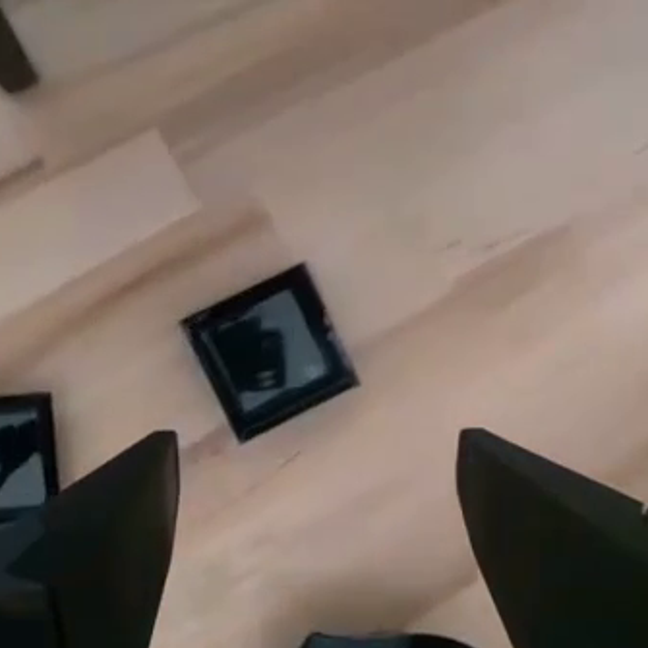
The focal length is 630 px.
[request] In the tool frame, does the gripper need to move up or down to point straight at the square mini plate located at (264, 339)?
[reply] Down.
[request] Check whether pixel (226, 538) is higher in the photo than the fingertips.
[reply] Nope.
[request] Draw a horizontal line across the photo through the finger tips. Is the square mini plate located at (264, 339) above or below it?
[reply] Above.
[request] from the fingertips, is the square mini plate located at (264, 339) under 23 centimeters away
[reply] Yep.
